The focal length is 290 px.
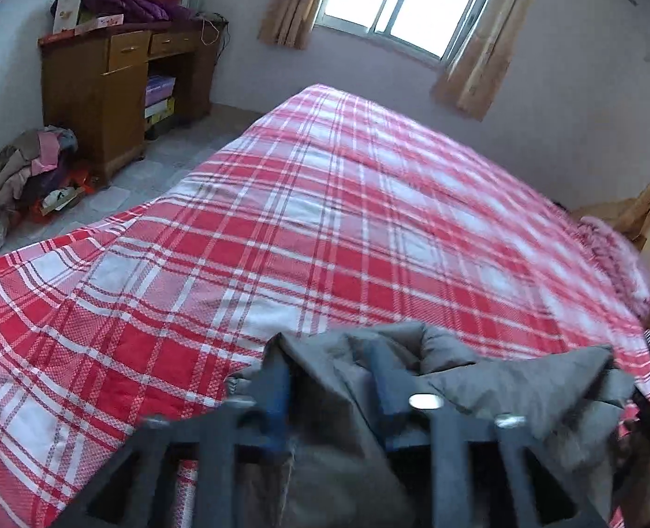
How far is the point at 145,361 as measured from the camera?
0.175 metres

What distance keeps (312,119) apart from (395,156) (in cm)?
22.7

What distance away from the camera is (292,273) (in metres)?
0.280

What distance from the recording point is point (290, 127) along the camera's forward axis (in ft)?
1.869

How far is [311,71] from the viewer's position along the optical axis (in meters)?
1.632

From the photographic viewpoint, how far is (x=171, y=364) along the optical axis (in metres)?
0.181

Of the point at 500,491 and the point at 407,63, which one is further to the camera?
the point at 407,63

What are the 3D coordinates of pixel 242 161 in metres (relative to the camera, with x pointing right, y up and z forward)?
(-0.128, 0.158, 0.412)

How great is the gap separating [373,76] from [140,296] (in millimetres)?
1964

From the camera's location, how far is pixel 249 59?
1.584 meters

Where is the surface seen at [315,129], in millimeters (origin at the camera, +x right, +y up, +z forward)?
(-23, 307, 606)

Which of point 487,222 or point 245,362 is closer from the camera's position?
point 245,362

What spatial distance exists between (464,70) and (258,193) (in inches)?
73.64

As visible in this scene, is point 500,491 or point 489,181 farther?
point 489,181

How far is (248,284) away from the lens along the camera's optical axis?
25.5 centimetres

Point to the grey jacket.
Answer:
(489, 371)

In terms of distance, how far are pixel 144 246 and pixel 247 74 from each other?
1973 mm

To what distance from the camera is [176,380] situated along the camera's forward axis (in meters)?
0.175
